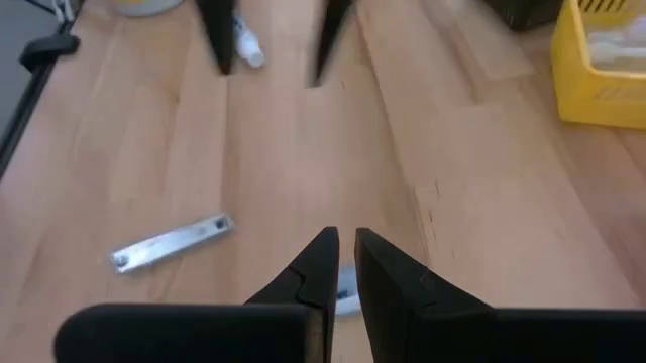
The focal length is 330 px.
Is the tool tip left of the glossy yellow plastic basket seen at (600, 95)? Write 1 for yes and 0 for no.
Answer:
1
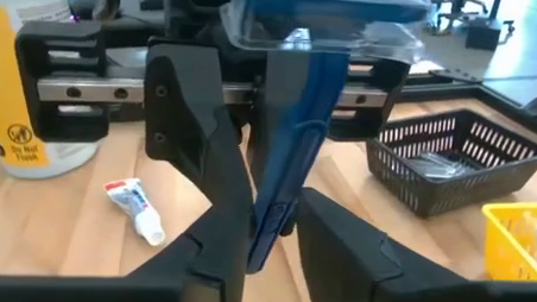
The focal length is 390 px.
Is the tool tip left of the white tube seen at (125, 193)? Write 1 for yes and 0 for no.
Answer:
0
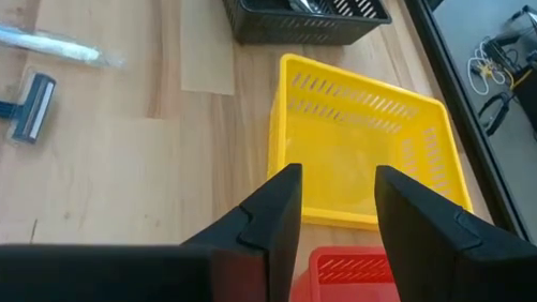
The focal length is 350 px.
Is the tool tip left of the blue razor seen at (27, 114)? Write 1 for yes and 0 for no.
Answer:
0
